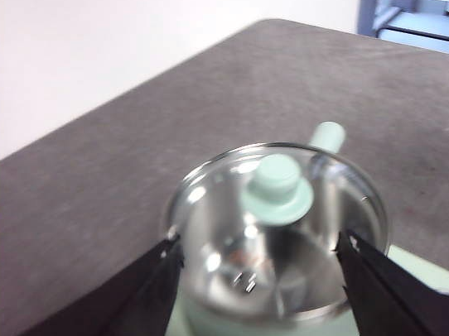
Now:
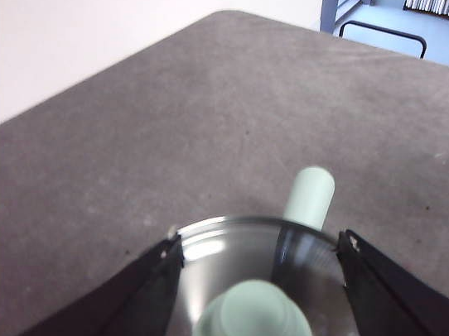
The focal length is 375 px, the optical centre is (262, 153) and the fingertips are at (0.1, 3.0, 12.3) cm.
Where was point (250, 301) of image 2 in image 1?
[277, 162]
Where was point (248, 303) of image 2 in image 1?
[276, 162]
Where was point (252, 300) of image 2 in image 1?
[279, 162]
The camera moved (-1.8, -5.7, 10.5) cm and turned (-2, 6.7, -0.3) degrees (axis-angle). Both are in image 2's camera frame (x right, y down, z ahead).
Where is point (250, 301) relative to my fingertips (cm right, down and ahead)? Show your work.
In image 1: (277, 162)
Lens distortion: small
Corrected for the turn = (277, 162) rotated by (2, -6.7, 0.3) degrees = (233, 149)
Shift in y = 149 - 301 = -152 px
Pixels from centre = 149 - 153 = -4 px
Depth = (focal length · move down - pixels from centre · move ahead) / shift = (375 · (-5.7) - (-4) · 10.5) / (-152) = (-2137.5 - (-42)) / (-152) = -2095.5 / (-152) = 13.8 cm
Right of the camera = (x - centre x) · depth / focal length = (250 - 262) · 13.8 / 375 = -0.4 cm
Down from the camera = (y - centre y) · depth / focal length = (301 - 153) · 13.8 / 375 = 5.4 cm
From the fingertips = (right, down, depth) - fingertips = (-0.4, 5.4, 13.8) - (0.1, 3.0, 12.3) = (-0.5, 2.4, 1.5) cm
Between the fingers? no
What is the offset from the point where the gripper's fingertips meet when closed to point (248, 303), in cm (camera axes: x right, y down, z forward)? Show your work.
In image 1: (276, 162)
Lens distortion: small
Corrected for the turn = (276, 162) rotated by (2, -6.7, 0.3) degrees = (232, 149)
Shift in y = 149 - 303 = -154 px
Pixels from centre = 149 - 153 = -4 px
Depth = (focal length · move down - pixels from centre · move ahead) / shift = (375 · (-5.7) - (-4) · 10.5) / (-154) = (-2137.5 - (-42)) / (-154) = -2095.5 / (-154) = 13.6 cm
Right of the camera = (x - centre x) · depth / focal length = (248 - 262) · 13.6 / 375 = -0.5 cm
Down from the camera = (y - centre y) · depth / focal length = (303 - 153) · 13.6 / 375 = 5.4 cm
From the fingertips = (right, down, depth) - fingertips = (-0.5, 5.4, 13.6) - (0.1, 3.0, 12.3) = (-0.6, 2.4, 1.3) cm
Between the fingers? no
